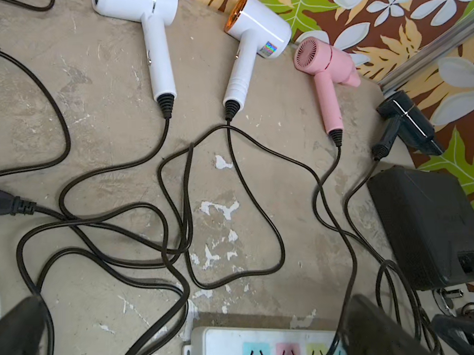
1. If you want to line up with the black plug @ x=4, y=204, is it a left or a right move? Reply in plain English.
The black plug @ x=4, y=204? left.
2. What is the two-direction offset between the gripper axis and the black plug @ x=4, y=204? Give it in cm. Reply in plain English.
It's 17.5 cm left and 8.5 cm down in the gripper's frame.
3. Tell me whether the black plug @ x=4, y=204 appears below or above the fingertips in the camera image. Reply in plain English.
In the camera image, the black plug @ x=4, y=204 is above the fingertips.
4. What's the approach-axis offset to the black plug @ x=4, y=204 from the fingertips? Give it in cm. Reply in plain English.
Around 16.3 cm to go.
